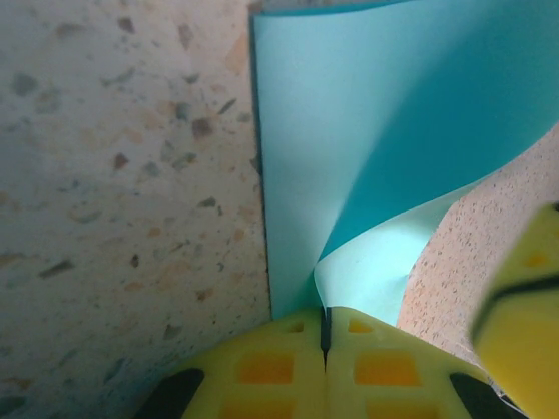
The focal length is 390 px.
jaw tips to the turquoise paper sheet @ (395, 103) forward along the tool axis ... 15 mm.
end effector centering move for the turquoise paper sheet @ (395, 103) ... 14 mm right and 50 mm up.
